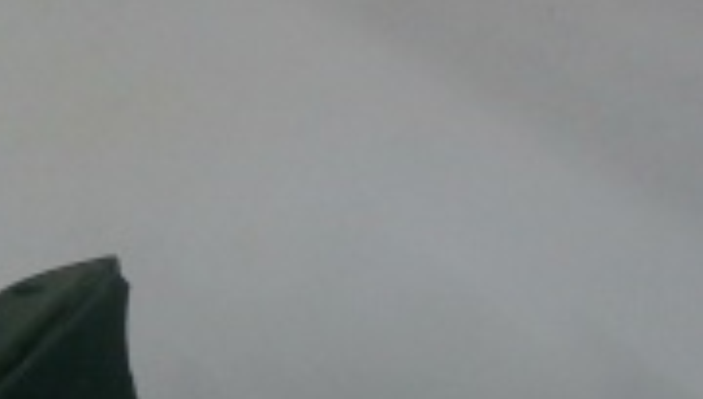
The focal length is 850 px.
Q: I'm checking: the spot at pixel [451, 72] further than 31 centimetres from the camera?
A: no
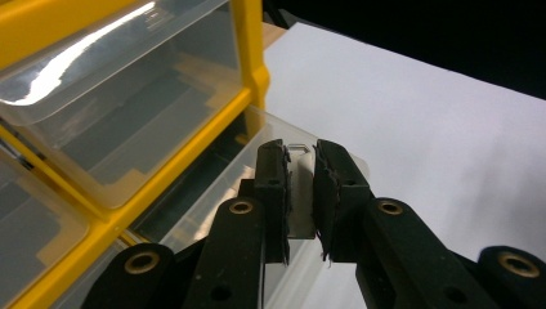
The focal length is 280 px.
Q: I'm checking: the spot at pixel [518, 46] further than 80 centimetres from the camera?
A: no
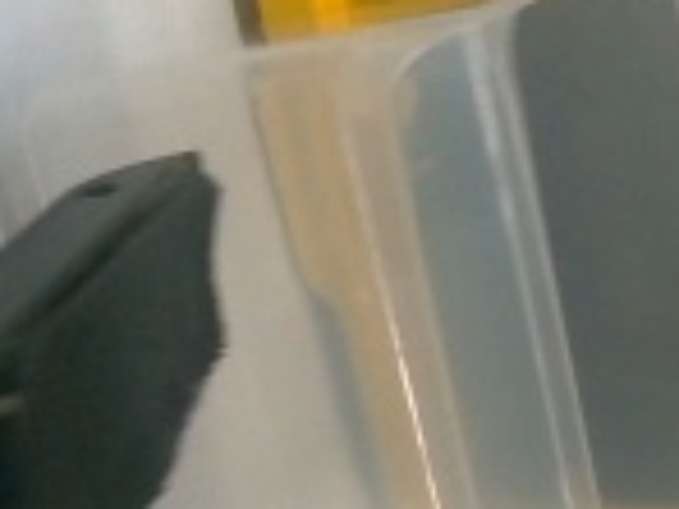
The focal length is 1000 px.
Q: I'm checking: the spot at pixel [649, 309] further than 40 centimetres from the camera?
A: no
